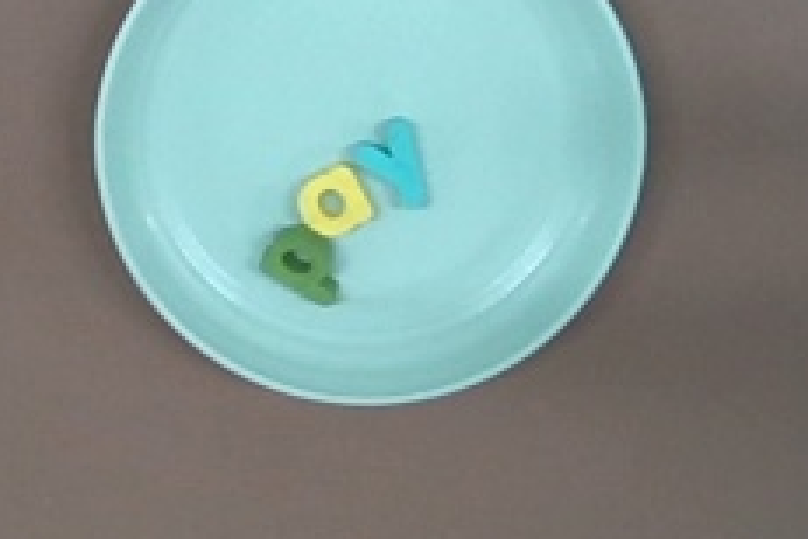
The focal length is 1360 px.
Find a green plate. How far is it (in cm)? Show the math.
Location: (274, 12)
Endpoints: (96, 140), (645, 140)
Apparent size = 645 - 96 = 549 px
Actual size: about 19.9 cm
Distance = focal length * actual size / apparent size = 1360 * 19.9 / 549 = 49.3 cm
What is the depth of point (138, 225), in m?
0.51
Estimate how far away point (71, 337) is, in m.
0.55
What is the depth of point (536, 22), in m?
0.49
